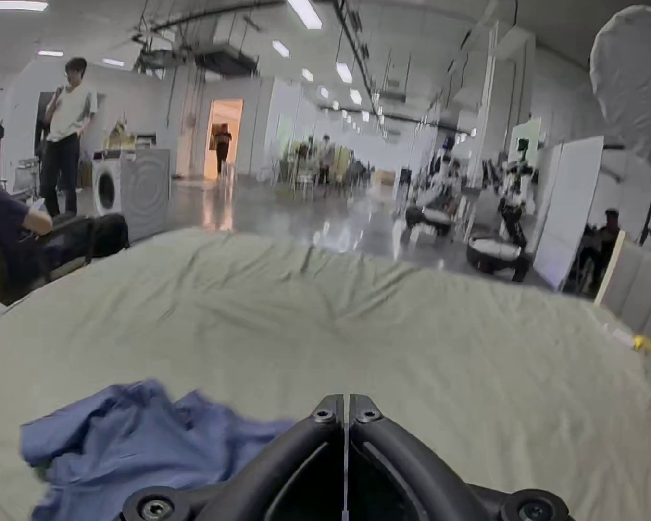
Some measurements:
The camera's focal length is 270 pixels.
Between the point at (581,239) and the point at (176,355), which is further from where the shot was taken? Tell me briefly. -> That's the point at (581,239).
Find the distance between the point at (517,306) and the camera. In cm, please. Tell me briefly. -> 72.7 cm from the camera.
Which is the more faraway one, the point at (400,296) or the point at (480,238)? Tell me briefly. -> the point at (480,238)
